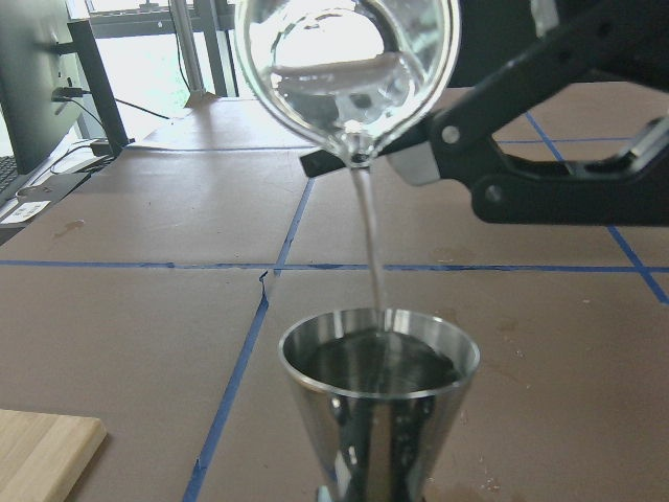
The z-distance from the camera to the spot at 623,219 is 0.13 metres.
Of the spot at 513,202 and the spot at 552,356, the one in front from the camera's view is the spot at 513,202.
Comparing the spot at 128,397 and the spot at 225,109, the more distant object is the spot at 225,109.
The direct distance between the spot at 225,109 and the spot at 627,178 works out to 1.16 metres.
The depth at the spot at 605,188 is 0.13 metres.
Judging by eye, the spot at 627,178 is 0.13 metres from the camera.
Going straight from the spot at 513,202 to the spot at 605,188 covers 0.02 metres.
distance from the spot at 552,356 to the spot at 128,397 is roughly 0.37 metres
